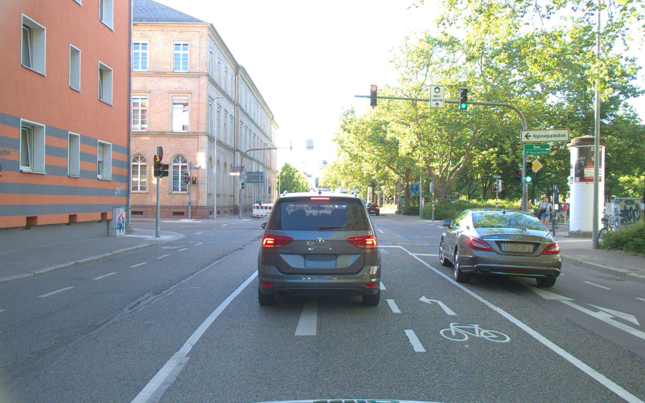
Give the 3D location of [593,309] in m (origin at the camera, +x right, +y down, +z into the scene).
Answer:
(3.98, 1.59, 8.12)

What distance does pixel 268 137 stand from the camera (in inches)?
3083

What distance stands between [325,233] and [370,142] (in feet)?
217

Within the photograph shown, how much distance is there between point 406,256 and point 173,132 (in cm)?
2874

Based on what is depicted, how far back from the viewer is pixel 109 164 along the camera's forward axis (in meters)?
21.0

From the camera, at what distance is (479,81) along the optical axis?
51489 millimetres

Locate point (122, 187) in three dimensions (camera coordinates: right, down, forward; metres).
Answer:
(-8.37, -0.41, 22.09)

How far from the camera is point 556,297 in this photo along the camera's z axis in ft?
29.8

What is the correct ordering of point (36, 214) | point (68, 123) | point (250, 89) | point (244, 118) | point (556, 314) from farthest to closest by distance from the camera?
point (250, 89) → point (244, 118) → point (68, 123) → point (36, 214) → point (556, 314)

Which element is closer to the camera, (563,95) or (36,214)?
(36,214)

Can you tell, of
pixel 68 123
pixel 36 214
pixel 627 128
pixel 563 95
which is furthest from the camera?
pixel 563 95

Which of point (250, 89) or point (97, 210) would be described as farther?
point (250, 89)

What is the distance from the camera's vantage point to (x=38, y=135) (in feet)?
52.4

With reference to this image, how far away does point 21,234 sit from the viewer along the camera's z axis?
15097 millimetres

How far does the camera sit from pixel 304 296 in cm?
842

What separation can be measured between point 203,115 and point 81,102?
70.8ft

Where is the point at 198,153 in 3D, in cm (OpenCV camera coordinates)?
(-945, -313, 3974)

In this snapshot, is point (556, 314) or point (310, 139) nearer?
point (556, 314)

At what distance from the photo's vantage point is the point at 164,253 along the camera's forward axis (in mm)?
15874

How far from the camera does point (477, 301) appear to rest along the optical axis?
27.5 feet

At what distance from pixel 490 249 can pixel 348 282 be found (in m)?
3.59

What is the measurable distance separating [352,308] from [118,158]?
662 inches

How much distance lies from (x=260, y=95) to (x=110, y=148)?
150 feet
